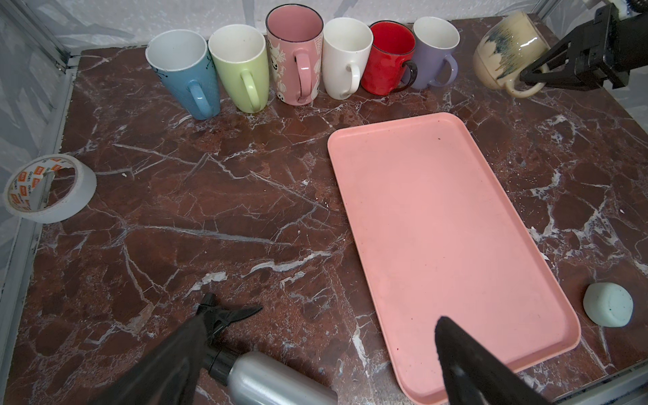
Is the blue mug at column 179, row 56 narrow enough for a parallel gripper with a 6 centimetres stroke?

No.

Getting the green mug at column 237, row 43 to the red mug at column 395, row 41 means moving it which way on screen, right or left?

Right.

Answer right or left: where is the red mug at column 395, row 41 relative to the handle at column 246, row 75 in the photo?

Right.

